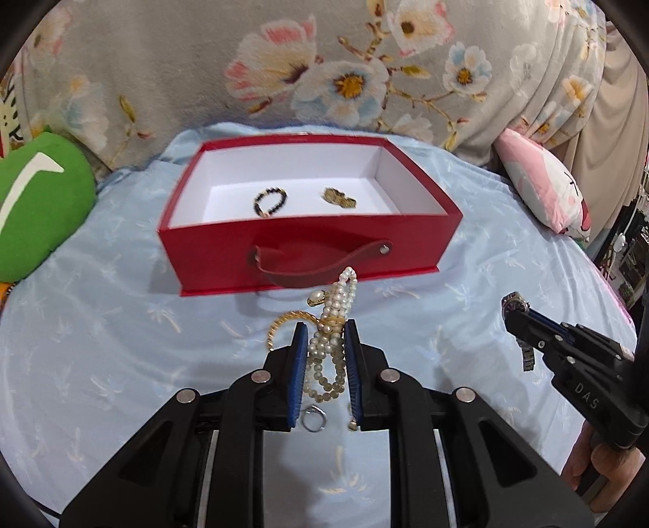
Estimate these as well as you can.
Please report the distance between the lens and the spot at x=424, y=353. Answer: 0.229 m
How much further from the camera does the spot at x=281, y=83 appear to be than the spot at x=149, y=278? Answer: 0.147 m
How far back from the lens is the spot at x=263, y=188? Answer: 0.411 m
